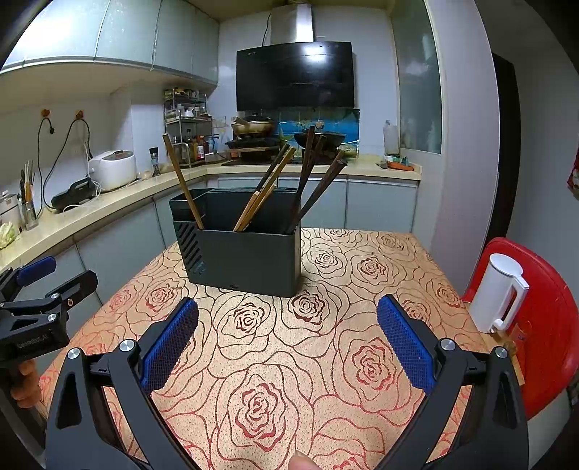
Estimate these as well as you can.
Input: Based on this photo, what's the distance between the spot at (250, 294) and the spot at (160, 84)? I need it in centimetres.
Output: 154.7 cm
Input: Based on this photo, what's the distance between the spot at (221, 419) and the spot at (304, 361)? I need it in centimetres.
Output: 12.4 cm
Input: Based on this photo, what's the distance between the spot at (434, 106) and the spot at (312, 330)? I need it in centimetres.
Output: 102.3 cm
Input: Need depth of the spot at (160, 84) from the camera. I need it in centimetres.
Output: 105.5 cm
